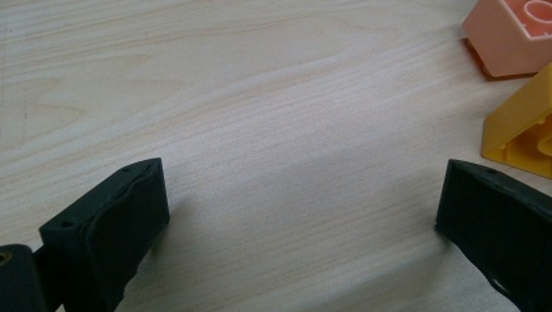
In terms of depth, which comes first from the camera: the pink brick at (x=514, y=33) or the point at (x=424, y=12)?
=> the pink brick at (x=514, y=33)
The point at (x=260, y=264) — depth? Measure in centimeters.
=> 9 centimeters
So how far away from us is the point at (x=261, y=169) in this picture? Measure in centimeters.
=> 10 centimeters
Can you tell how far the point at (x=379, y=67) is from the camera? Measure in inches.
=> 5 inches
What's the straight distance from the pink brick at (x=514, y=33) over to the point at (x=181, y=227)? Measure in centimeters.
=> 14 centimeters
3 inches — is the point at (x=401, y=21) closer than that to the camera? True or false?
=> false
